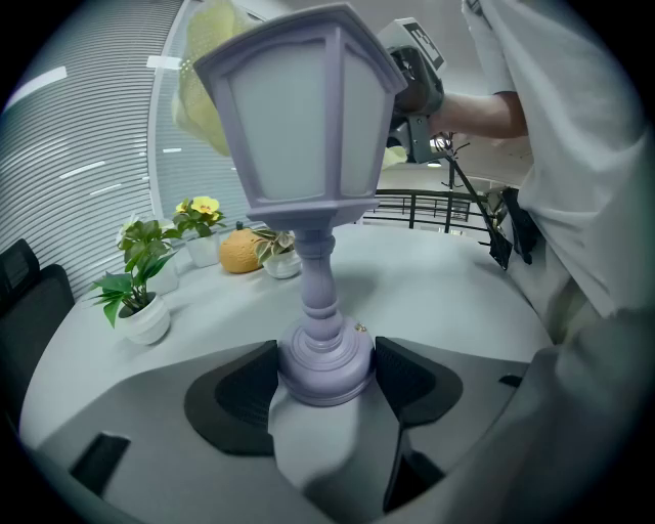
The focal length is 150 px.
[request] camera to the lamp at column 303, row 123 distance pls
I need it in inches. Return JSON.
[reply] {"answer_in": 1.1}
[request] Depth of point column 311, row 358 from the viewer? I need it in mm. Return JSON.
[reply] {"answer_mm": 85}
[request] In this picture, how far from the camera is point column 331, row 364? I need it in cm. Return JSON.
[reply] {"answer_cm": 8.3}
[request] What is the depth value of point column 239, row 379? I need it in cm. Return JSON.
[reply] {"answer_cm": 4.9}
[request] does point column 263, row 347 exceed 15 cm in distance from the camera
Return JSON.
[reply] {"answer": false}
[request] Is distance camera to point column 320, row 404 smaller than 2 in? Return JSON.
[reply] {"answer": false}
